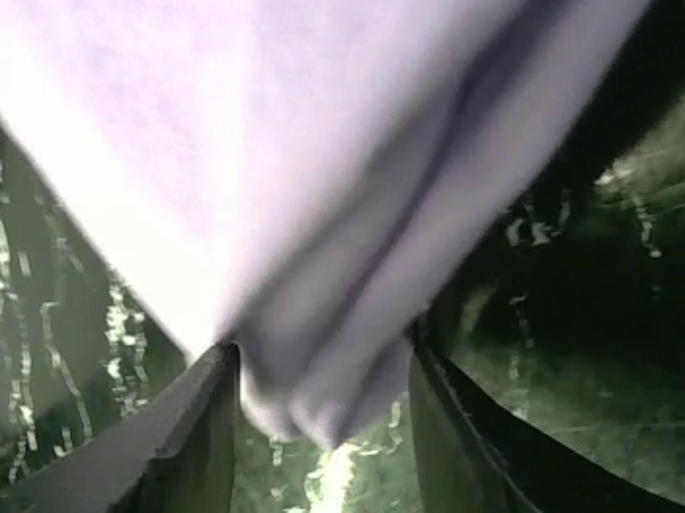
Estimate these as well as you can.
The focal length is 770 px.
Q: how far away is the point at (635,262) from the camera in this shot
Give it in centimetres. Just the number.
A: 12.4
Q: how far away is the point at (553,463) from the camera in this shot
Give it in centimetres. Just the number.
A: 8.7
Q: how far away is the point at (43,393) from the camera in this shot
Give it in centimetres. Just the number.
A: 33.9
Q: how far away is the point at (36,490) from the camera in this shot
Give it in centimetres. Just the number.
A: 7.9
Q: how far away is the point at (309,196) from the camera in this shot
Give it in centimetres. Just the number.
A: 12.7
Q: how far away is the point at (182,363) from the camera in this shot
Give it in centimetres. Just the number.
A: 24.1
